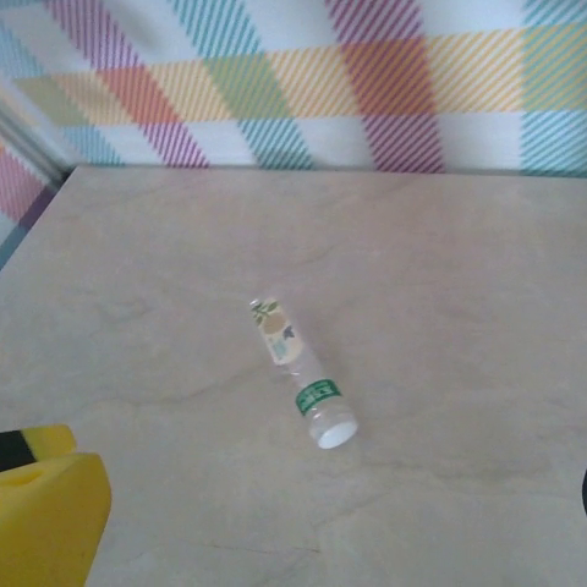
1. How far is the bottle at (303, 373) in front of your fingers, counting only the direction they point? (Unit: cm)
28.8
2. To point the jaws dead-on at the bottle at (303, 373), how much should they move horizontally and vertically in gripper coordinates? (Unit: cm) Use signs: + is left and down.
+3.5, +18.1
